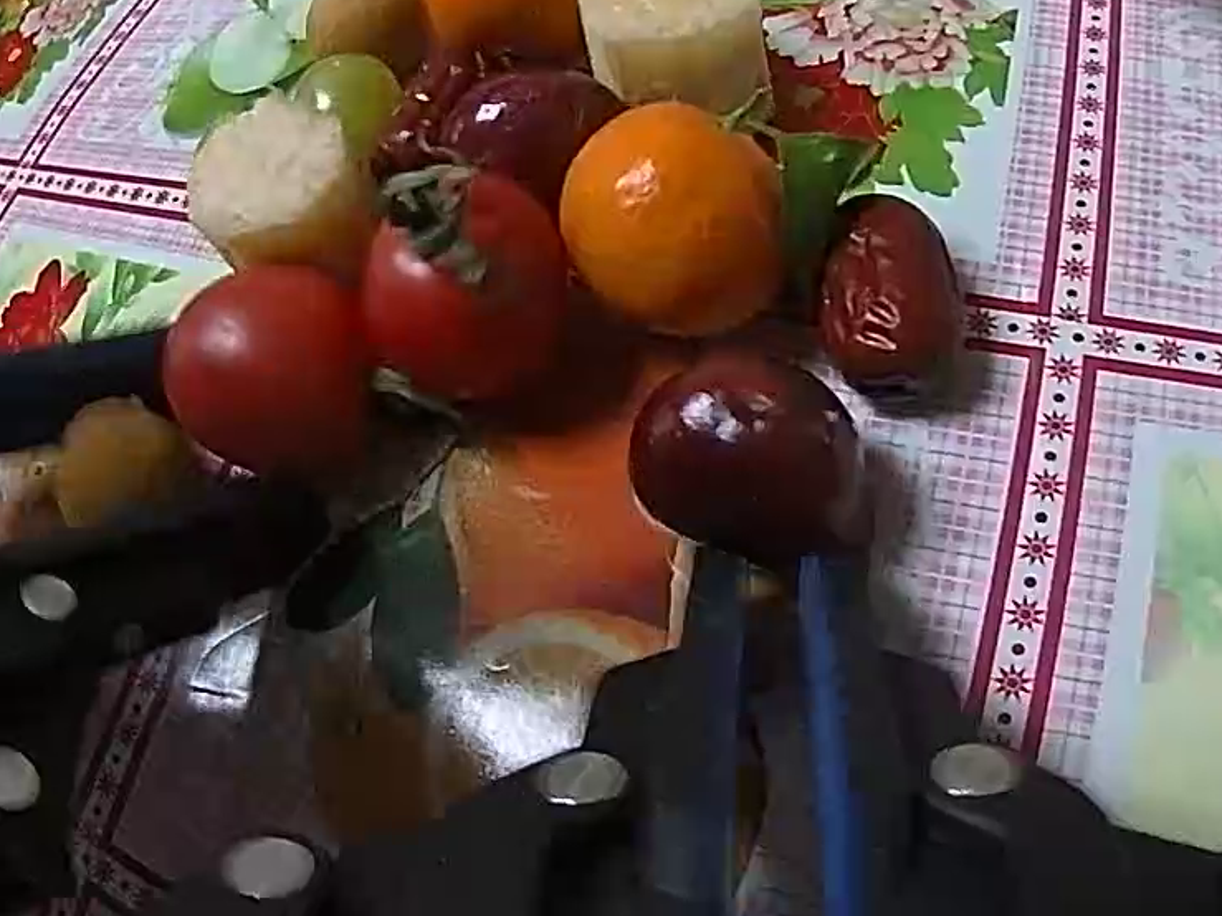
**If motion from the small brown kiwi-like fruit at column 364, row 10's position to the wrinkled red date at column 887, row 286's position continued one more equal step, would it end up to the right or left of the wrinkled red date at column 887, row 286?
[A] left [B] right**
[B]

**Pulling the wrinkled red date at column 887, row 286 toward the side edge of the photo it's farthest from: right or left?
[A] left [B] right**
[A]

